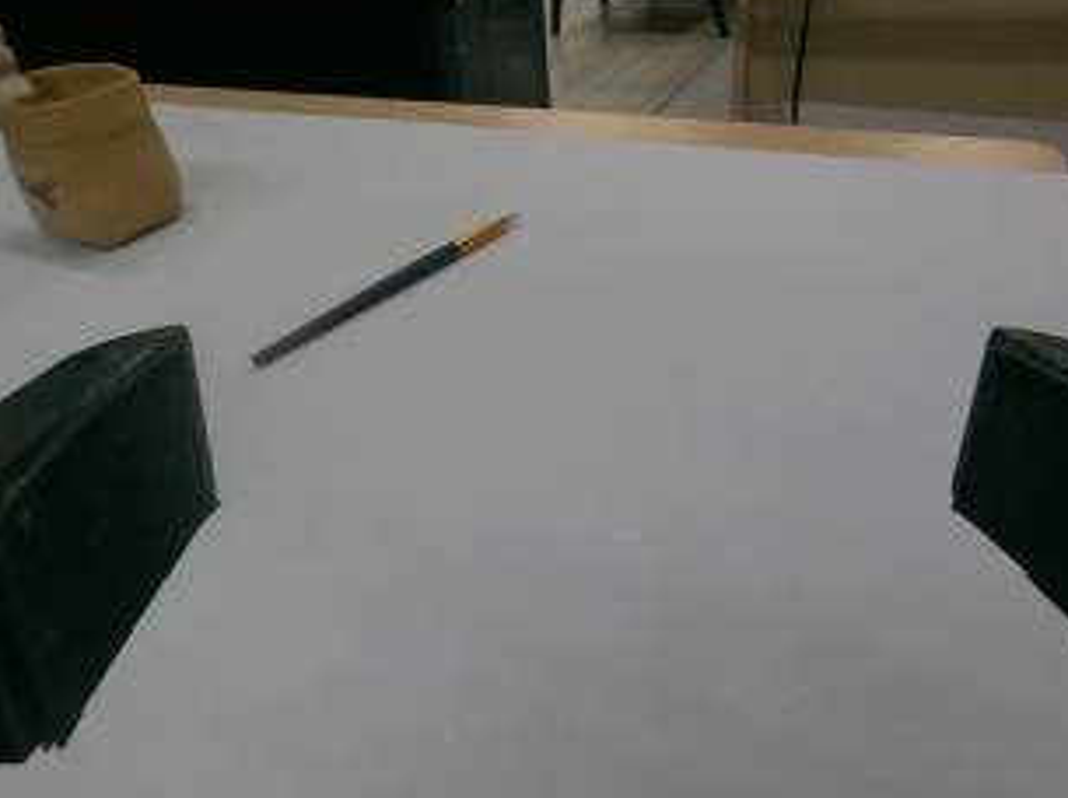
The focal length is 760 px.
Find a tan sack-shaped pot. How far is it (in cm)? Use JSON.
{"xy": [92, 152], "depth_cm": 37.2}
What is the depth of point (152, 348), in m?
0.08
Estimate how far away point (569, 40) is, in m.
3.30
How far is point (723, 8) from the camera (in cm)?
320.1
